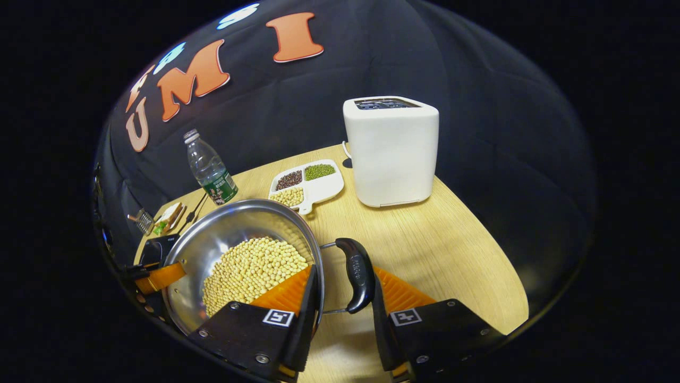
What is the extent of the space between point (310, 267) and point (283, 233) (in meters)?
0.091

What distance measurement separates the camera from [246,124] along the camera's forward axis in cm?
46.3

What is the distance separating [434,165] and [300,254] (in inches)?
8.55

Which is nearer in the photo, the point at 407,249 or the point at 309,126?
the point at 407,249

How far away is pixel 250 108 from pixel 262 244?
496mm

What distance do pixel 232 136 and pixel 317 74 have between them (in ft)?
1.229

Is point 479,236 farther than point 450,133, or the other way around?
point 450,133

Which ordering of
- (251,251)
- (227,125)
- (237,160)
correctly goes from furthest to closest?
(237,160)
(227,125)
(251,251)

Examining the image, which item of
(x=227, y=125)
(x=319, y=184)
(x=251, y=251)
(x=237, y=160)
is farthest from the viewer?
(x=237, y=160)

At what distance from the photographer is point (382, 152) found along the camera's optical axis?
0.185 m

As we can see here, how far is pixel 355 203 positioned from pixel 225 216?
0.209 metres

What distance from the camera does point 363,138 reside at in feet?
0.583

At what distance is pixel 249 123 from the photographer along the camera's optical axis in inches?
18.30

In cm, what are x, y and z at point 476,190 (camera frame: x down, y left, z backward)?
(-2.5, -53.0, -50.8)

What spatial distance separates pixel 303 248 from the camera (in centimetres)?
18.9

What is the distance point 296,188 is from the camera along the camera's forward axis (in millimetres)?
311

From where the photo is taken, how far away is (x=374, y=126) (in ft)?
0.543

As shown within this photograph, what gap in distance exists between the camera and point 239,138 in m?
0.486

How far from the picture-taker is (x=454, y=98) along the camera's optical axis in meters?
0.393

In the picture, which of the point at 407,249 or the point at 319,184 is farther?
the point at 319,184

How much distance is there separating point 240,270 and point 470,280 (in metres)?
0.301

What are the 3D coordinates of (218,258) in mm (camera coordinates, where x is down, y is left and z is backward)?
(117, 202, -207)

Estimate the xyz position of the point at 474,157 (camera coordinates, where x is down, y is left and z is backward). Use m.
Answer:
(-0.159, -0.485, -0.457)
